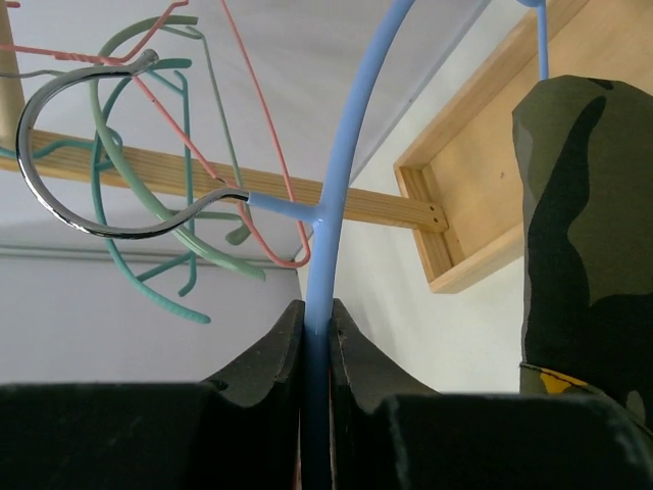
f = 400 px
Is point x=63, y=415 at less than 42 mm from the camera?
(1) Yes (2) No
(1) Yes
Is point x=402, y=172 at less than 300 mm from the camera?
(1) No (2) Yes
(1) No
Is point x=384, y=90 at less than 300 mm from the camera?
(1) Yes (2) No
(2) No
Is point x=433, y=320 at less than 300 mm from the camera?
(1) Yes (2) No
(2) No
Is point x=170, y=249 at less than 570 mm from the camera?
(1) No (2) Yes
(1) No
